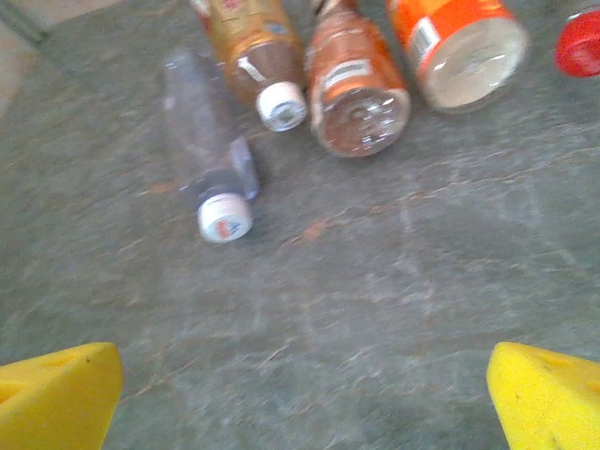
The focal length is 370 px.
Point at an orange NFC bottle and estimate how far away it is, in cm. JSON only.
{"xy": [359, 98], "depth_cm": 20.6}
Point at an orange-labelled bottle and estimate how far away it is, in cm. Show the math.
Location: (465, 46)
Edges: (408, 56), (524, 56)
Apparent size = 524 - 408 = 116 px
Physical size ~ 6.5 cm
Depth = focal length * physical size / apparent size = 370 * 6.5 / 116 = 20.7 cm
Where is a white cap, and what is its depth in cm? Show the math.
Location: (279, 102)
Edges: (272, 84), (292, 128)
Apparent size = sqrt((292 - 272)**2 + (128 - 84)**2) = 48 px
Physical size ~ 3.3 cm
Depth = focal length * physical size / apparent size = 370 * 3.3 / 48 = 25.4 cm
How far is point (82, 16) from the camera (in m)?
0.569
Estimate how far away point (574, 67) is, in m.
0.192
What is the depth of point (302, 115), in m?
0.262
